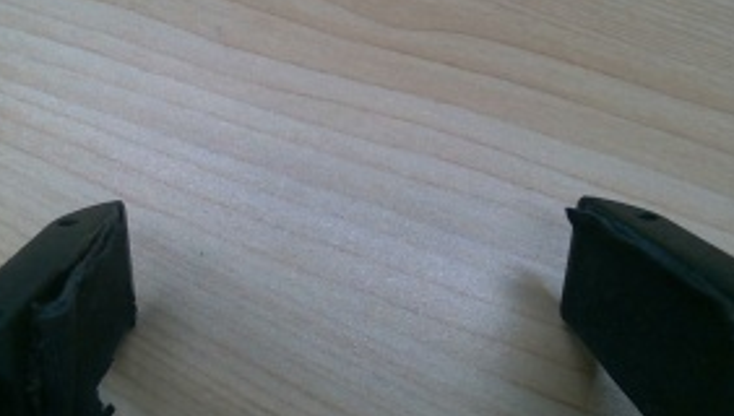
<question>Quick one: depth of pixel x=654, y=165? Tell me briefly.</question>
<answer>12.7 cm or so.</answer>
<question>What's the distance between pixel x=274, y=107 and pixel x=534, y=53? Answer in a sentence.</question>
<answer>The distance is about 6.3 cm.</answer>
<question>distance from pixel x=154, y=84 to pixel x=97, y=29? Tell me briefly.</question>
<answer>Estimated: 2.3 cm.</answer>
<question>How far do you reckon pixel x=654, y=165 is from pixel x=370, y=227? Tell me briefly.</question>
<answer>Close to 6.3 cm.</answer>
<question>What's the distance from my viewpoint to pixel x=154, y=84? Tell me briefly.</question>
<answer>Somewhere near 12.3 cm.</answer>
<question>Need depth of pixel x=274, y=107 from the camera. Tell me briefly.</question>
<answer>Around 12.3 cm.</answer>
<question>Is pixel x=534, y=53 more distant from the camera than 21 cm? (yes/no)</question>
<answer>No.</answer>
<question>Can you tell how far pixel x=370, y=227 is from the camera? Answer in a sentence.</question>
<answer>It's about 11.3 cm away.</answer>
